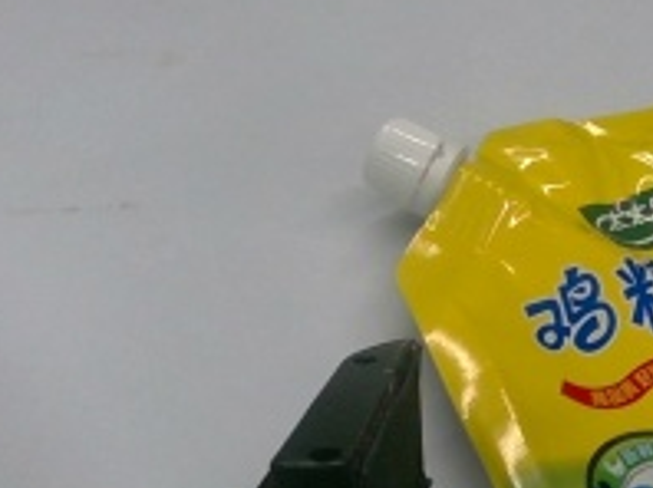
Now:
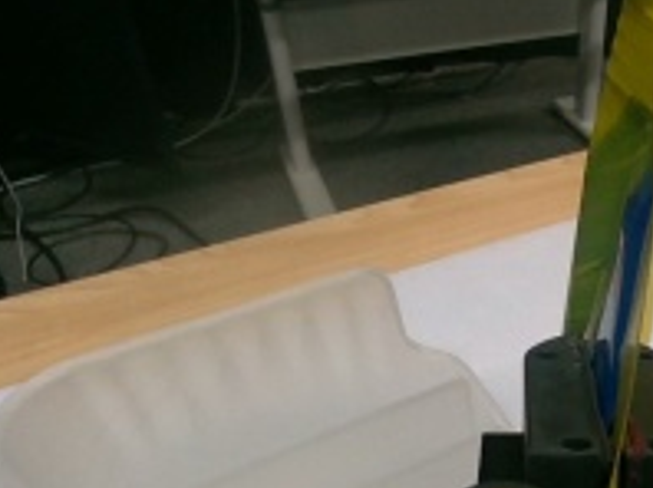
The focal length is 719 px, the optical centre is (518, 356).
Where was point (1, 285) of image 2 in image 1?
out of view
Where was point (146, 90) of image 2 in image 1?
out of view
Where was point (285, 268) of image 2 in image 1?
out of view
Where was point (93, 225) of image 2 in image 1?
out of view
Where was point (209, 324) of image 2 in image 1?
out of view
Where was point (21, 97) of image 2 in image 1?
out of view
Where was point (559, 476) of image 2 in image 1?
on the gripper
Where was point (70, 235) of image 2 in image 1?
out of view
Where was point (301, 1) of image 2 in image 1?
out of view
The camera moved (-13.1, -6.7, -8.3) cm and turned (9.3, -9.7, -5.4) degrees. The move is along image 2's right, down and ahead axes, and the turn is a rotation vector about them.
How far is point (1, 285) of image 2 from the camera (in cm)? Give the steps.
Same point in image 1: out of view, so can't triangulate
Depth by eye ~ 137.0 cm
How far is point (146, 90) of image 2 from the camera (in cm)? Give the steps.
Same point in image 1: out of view, so can't triangulate
Depth by eye ~ 142.2 cm
